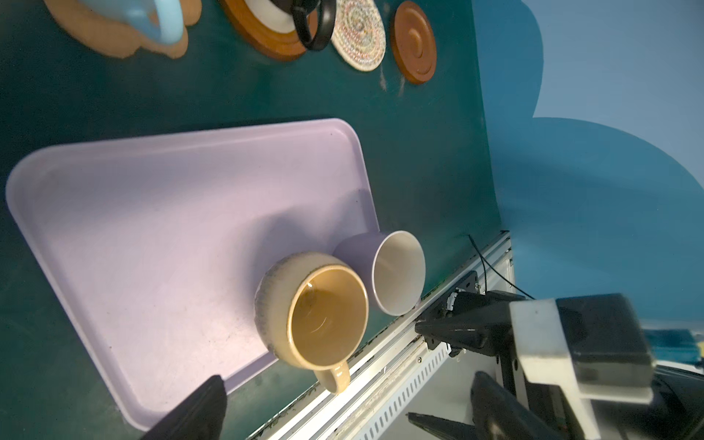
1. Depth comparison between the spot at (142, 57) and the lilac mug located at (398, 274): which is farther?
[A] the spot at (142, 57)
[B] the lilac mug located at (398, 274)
[B] the lilac mug located at (398, 274)
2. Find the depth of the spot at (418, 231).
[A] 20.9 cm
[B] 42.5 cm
[B] 42.5 cm
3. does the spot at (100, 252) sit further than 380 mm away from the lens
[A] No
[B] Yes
[A] No
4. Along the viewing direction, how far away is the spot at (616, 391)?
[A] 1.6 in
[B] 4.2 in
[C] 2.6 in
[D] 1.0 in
[B] 4.2 in
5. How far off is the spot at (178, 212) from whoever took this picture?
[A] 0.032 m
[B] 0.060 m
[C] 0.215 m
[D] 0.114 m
[C] 0.215 m
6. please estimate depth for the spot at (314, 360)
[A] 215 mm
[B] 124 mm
[A] 215 mm
